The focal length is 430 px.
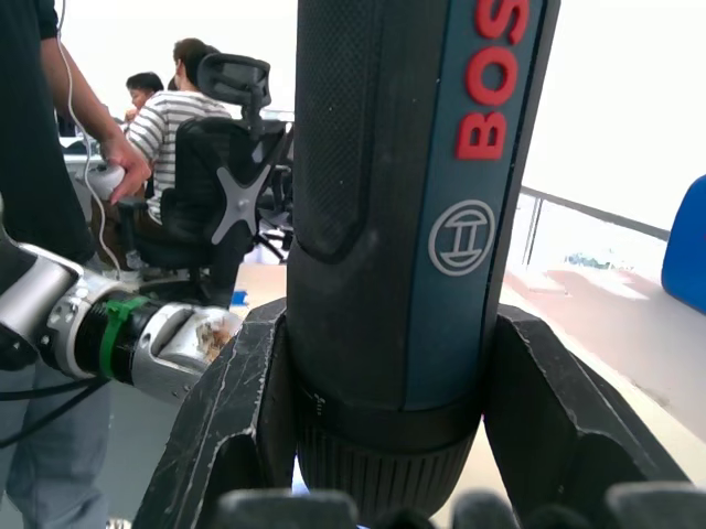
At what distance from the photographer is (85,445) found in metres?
0.771

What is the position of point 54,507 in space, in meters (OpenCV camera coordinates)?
(-0.565, 0.466, 0.796)

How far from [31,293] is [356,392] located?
286 mm

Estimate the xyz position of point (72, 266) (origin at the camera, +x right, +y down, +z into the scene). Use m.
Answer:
(-0.195, 0.005, 0.294)

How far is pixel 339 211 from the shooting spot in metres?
0.061

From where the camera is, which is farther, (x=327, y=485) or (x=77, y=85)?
(x=77, y=85)

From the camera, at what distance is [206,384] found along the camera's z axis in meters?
0.065

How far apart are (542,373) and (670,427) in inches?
15.35

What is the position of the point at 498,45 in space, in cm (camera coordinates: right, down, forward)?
(1.9, -2.8, 5.6)

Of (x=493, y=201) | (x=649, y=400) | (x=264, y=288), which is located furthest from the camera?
(x=264, y=288)

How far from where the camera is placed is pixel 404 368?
67mm

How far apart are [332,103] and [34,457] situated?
0.937 meters

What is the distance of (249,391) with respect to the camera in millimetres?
62

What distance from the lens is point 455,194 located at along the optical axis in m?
0.059

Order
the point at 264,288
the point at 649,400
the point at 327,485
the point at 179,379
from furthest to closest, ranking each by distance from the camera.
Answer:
1. the point at 264,288
2. the point at 649,400
3. the point at 179,379
4. the point at 327,485

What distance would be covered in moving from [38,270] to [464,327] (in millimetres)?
306

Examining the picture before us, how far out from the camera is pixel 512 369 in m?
0.073

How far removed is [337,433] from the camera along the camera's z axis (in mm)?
75

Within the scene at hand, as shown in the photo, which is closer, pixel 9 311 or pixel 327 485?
pixel 327 485

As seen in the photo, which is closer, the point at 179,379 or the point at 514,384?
the point at 514,384

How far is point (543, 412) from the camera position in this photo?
0.063 m
